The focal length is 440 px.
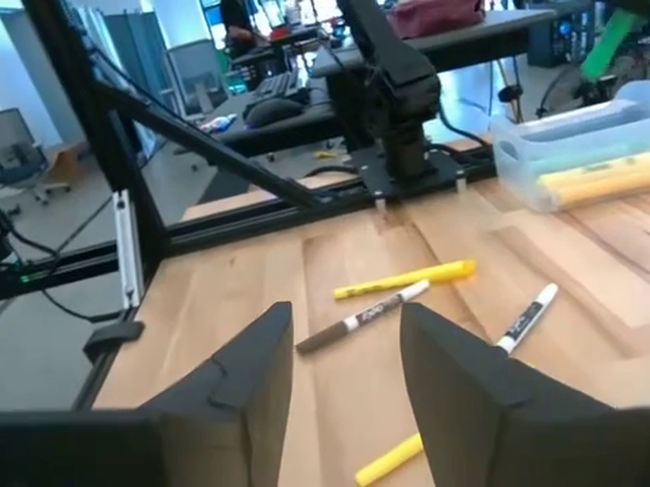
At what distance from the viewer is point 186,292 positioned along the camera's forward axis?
1.645 ft

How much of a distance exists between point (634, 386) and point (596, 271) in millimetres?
127

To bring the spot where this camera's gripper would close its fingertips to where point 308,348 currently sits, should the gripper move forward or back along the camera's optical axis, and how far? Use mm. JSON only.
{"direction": "forward", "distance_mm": 258}

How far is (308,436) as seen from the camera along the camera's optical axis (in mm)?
296

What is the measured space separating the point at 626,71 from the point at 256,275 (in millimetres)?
2829

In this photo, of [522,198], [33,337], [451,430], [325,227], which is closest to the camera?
[451,430]

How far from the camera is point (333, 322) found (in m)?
0.396

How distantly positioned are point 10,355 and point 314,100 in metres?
1.986

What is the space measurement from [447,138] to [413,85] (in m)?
0.183

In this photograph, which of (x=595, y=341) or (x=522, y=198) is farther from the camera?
(x=522, y=198)

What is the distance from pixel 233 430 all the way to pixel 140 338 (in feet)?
1.427

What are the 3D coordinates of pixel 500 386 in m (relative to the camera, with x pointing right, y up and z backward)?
(0.026, -0.021, -0.066)

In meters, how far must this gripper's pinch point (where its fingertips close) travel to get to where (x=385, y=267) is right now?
0.350

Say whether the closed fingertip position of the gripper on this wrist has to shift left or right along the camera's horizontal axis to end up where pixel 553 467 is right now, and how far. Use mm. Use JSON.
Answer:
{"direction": "right", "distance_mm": 20}

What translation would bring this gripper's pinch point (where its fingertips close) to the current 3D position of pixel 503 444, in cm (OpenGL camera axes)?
(1.9, -1.0, 4.7)

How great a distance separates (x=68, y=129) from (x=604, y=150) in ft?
17.717

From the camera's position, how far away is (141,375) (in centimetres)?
39.0

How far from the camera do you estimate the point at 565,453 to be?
50 millimetres

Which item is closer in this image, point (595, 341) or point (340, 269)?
point (595, 341)

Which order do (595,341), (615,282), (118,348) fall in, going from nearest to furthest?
(595,341) → (615,282) → (118,348)

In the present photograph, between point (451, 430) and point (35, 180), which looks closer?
point (451, 430)

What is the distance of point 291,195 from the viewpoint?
58.2 cm

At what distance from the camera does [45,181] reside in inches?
165.24

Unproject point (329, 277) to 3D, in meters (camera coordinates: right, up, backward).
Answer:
(0.004, -0.036, -0.463)

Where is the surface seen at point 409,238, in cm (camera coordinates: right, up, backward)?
(9.4, 0.5, -49.6)

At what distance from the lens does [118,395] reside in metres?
0.373

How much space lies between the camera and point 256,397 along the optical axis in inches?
2.41
